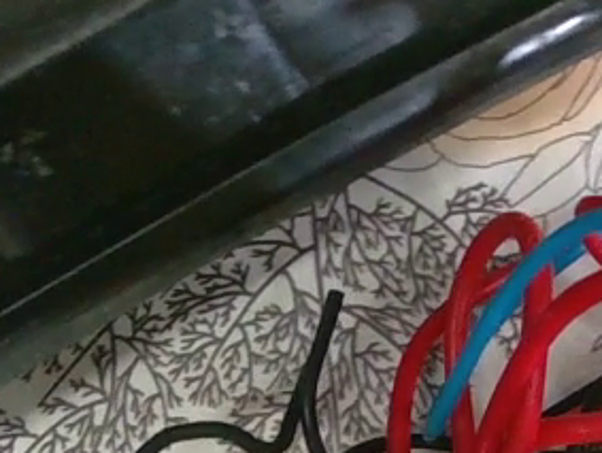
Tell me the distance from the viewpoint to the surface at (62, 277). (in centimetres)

8 cm

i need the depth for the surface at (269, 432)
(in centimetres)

11 cm

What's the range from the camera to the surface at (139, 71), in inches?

3 in

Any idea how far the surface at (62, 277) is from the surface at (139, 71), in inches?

1 in

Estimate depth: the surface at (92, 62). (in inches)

3 in

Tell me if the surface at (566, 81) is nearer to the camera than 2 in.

no

